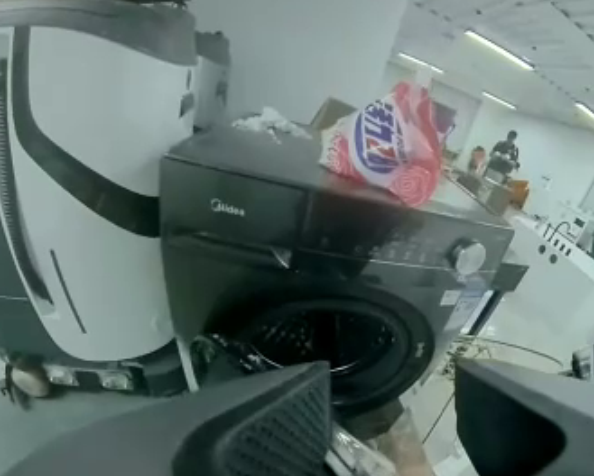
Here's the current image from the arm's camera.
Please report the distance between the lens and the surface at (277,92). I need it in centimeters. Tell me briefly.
The z-distance from the camera to the surface at (277,92) is 150 cm.
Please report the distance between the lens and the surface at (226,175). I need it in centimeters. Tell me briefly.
The z-distance from the camera to the surface at (226,175) is 35 cm.
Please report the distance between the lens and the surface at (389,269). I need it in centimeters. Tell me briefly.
The z-distance from the camera to the surface at (389,269) is 41 cm.
